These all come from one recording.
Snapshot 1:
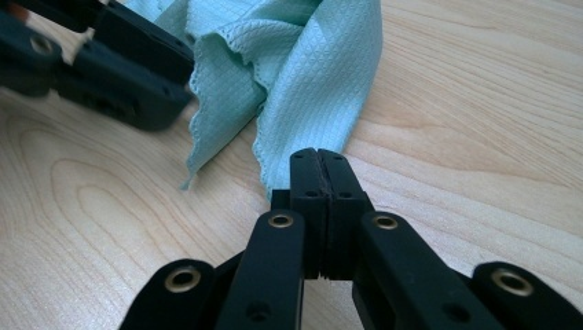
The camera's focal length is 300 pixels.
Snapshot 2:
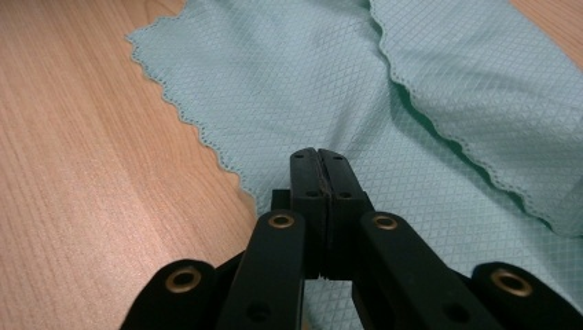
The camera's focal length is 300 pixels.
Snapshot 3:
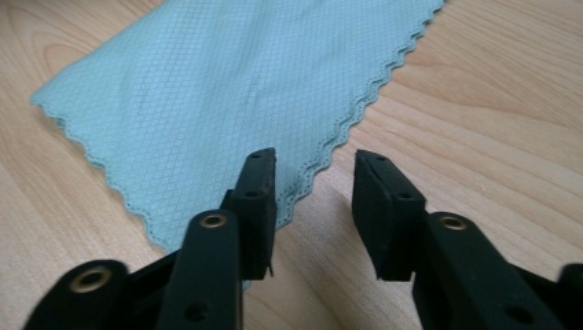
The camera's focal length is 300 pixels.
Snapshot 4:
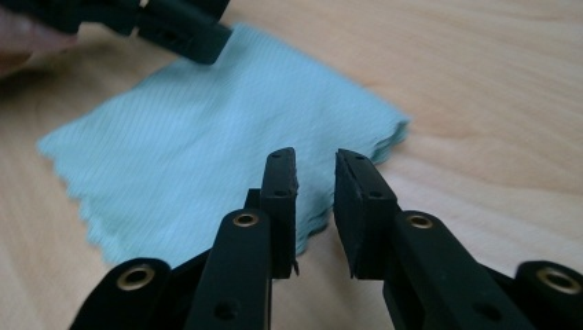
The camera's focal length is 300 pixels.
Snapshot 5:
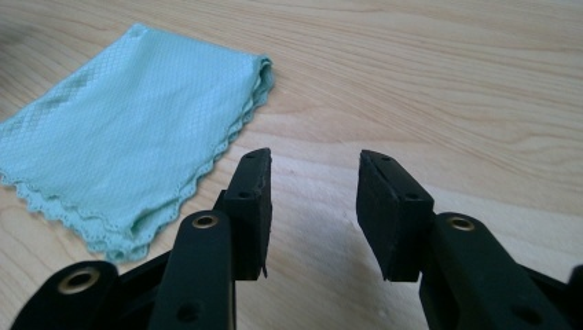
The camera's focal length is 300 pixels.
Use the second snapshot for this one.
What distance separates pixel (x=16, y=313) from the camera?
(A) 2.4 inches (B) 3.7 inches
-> B
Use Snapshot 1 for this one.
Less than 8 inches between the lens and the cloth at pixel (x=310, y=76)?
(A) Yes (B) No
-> A
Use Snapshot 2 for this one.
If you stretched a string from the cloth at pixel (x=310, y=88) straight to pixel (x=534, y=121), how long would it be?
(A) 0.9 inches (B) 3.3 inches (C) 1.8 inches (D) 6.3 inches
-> B
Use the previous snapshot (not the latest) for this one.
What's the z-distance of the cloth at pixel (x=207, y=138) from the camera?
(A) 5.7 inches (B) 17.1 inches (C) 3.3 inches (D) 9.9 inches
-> A
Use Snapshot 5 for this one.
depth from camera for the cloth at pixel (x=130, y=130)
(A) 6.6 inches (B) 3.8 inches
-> A
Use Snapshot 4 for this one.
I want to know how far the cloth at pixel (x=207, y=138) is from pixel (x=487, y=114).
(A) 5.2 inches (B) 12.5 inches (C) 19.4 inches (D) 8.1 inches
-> A
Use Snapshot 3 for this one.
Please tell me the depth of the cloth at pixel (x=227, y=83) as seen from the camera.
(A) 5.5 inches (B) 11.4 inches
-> A
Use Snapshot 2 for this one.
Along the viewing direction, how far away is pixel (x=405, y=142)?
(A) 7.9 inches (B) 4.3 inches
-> B
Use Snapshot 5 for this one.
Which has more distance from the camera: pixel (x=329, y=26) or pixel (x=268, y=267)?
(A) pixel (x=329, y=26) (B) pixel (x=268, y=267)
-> A
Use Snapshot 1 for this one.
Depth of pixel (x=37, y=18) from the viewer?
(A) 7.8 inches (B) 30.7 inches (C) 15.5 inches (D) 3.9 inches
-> A
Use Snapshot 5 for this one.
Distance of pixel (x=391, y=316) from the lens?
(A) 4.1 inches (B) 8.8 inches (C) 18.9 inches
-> A
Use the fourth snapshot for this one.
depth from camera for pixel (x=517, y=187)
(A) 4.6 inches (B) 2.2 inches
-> A
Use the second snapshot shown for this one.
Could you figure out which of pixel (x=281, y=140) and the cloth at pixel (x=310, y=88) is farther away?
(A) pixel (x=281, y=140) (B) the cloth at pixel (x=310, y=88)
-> B
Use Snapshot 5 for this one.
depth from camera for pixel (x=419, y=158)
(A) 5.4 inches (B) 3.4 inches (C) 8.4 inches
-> A
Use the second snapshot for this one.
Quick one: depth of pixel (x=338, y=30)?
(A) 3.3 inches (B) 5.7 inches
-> B
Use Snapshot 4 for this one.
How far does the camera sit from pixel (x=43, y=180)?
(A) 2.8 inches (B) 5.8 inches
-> B
